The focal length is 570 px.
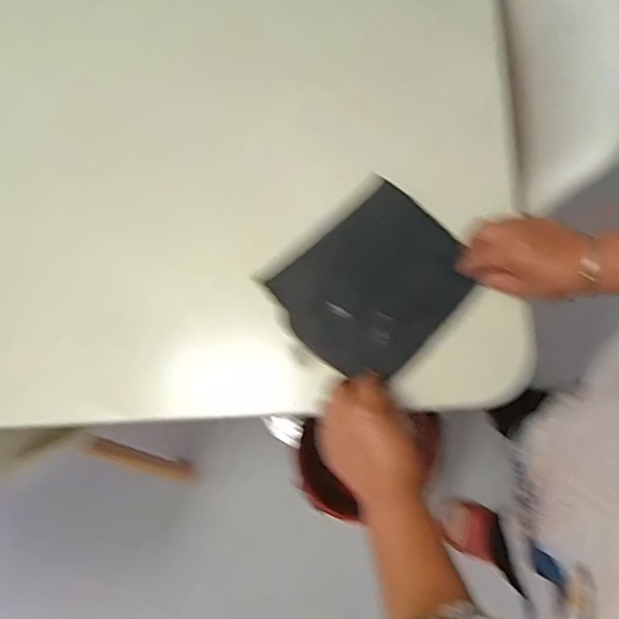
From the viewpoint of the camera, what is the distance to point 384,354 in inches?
22.80

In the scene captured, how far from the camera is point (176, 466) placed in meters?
1.319

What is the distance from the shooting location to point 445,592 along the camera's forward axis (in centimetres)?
40.8

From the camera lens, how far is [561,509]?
0.940ft

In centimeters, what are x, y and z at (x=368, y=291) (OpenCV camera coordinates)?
(6.8, -2.0, 59.4)

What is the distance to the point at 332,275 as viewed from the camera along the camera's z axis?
602 mm

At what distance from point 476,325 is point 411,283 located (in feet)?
0.264

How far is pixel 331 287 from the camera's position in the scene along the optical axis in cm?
60.0

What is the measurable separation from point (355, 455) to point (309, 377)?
0.118m

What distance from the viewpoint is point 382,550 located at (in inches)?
17.08

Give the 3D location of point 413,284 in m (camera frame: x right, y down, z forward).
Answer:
(0.115, -0.027, 0.591)

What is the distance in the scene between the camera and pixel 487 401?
0.554 metres

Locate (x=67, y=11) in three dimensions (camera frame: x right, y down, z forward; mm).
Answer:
(-293, -373, 736)

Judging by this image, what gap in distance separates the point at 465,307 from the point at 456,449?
0.779 metres

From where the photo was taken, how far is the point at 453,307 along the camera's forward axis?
58.0 centimetres

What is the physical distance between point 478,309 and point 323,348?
16.6 cm
